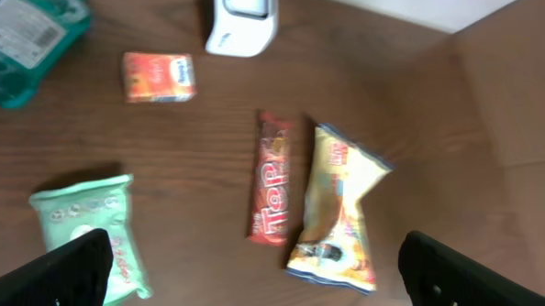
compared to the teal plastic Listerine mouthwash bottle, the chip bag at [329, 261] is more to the right in this shot.
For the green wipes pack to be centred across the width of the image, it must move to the right.
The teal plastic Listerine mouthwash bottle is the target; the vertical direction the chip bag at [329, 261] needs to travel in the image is up.
